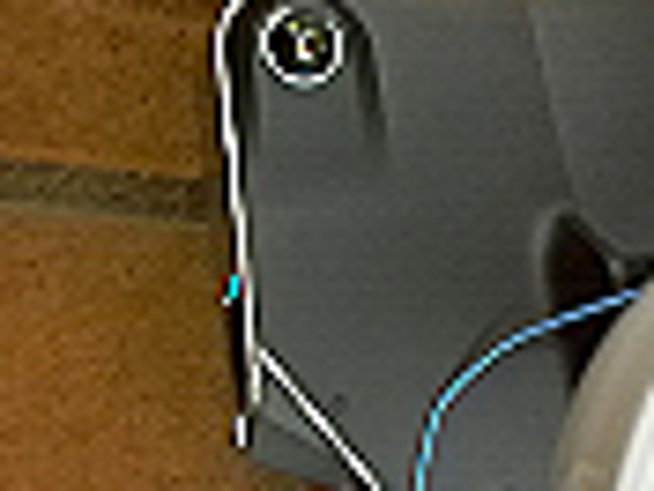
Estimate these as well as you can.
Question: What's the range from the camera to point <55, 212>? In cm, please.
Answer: 70.5

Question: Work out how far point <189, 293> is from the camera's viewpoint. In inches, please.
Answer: 27.8

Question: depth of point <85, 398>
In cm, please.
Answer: 69.1

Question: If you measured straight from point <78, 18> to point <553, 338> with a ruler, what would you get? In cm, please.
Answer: 57.4

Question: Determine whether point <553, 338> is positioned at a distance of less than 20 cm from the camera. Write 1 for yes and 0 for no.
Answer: 0

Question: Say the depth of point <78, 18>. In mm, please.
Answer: 724

